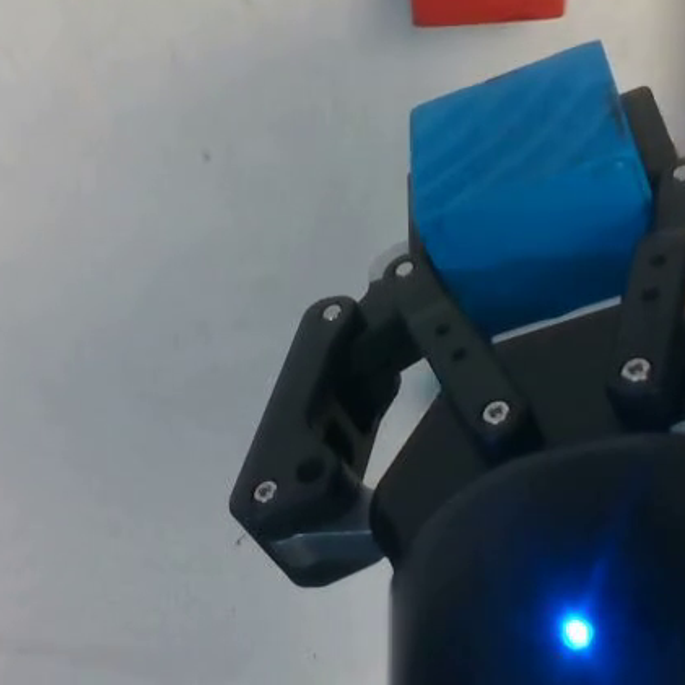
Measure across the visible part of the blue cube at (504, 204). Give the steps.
True size ≈ 4.1 cm
Opposite edges: (419, 235), (639, 156)
Apparent size = √((639 - 419)² + (235 - 156)²) = 234 px
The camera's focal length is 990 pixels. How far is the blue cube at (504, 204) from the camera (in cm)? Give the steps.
Depth = focal length × true size / apparent size = 990 × 4.1 / 234 = 17.3 cm
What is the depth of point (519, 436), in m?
0.134
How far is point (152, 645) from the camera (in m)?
0.625
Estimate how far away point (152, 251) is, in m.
0.434
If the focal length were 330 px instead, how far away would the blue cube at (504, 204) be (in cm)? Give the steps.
Depth = focal length × true size / apparent size = 330 × 4.1 / 234 = 5.8 cm
